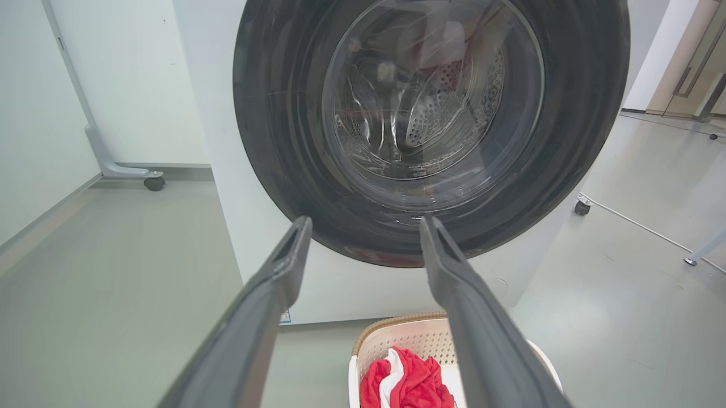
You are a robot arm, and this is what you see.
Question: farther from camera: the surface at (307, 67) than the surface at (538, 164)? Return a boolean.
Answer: False

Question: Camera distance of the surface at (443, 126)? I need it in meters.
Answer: 0.423 m

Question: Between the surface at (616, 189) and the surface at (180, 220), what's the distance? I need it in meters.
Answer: 1.997 m

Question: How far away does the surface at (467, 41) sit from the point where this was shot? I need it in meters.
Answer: 0.338 m

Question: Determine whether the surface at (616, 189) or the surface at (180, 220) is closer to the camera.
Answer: The surface at (180, 220)

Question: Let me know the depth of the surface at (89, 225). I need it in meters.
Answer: 0.826 m

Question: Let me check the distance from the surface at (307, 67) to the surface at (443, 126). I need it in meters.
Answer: 0.220 m

